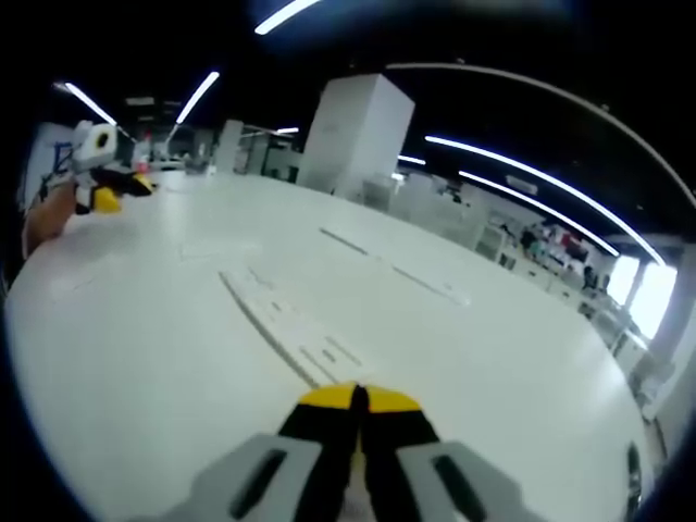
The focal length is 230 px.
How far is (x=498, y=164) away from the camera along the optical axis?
4.259m

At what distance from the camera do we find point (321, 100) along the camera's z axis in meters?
2.717

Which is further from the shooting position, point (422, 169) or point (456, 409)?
point (422, 169)

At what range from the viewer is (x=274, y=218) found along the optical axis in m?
0.427

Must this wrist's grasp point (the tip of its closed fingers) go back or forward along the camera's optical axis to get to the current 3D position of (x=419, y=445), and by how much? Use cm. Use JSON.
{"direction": "back", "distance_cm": 6.7}

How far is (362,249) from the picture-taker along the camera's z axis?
38.0 centimetres

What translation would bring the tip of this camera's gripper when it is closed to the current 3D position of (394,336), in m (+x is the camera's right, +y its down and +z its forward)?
(0.020, -0.005, 0.053)

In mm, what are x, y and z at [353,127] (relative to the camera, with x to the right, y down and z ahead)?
(-21, -1864, 2477)

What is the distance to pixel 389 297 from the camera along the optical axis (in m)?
0.246

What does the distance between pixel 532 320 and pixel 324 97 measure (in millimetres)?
3714

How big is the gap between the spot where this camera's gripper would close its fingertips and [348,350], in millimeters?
28

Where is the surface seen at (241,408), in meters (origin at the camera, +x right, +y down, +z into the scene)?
(-0.054, 0.064, 0.086)

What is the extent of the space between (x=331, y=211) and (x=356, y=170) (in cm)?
237.9

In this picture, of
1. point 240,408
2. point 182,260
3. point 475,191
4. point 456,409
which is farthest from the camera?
point 475,191

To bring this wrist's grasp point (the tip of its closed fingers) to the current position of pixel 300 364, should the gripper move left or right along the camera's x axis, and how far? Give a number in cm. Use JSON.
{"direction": "left", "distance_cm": 4.4}

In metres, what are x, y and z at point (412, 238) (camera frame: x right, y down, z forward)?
(0.156, -0.098, 0.608)

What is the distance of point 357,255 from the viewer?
0.351m

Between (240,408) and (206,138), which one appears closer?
(240,408)

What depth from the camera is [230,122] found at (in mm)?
3778

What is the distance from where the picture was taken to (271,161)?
15.348 feet

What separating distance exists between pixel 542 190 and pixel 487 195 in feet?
5.243

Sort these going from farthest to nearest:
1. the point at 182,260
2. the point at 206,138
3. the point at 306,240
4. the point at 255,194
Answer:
the point at 206,138
the point at 255,194
the point at 306,240
the point at 182,260

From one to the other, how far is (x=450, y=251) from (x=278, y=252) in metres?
0.508

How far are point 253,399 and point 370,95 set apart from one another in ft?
10.440

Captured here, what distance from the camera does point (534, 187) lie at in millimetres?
4187

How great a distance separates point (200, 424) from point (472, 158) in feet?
19.298

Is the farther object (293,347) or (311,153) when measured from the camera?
(311,153)
